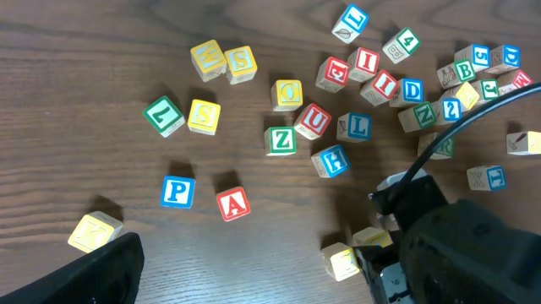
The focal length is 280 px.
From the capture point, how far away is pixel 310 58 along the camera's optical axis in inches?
14.18

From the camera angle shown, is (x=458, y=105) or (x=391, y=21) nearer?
(x=458, y=105)

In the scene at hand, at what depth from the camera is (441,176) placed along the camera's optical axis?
15.28 inches

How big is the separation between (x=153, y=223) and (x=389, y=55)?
37.4 cm

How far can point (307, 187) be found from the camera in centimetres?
34.2

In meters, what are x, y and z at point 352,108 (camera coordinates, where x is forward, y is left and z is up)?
(0.366, -0.106, 0.059)

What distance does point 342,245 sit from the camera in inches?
12.93

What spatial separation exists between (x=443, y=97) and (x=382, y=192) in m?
0.235

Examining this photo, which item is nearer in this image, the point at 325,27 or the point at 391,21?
the point at 325,27

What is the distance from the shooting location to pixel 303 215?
1.107 feet

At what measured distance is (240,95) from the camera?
13.18 inches

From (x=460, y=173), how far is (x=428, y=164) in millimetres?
56

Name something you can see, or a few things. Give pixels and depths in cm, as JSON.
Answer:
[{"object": "cube", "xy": [232, 203], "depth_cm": 29.1}]

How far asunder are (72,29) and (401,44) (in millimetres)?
394

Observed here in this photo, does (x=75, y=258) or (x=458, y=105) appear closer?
(x=75, y=258)

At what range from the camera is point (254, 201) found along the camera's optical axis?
12.84 inches

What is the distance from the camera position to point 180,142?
314mm

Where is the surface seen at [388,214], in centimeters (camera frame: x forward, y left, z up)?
(24.7, -10.4, -5.6)
